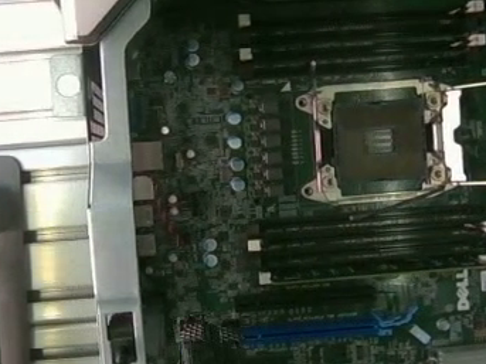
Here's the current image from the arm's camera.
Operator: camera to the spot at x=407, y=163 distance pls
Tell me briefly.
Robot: Roughly 366 mm from the viewpoint.
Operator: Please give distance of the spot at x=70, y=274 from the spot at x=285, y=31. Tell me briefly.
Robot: About 210 mm.
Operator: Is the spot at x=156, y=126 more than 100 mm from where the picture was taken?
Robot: Yes
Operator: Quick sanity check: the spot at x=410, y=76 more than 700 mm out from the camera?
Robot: No
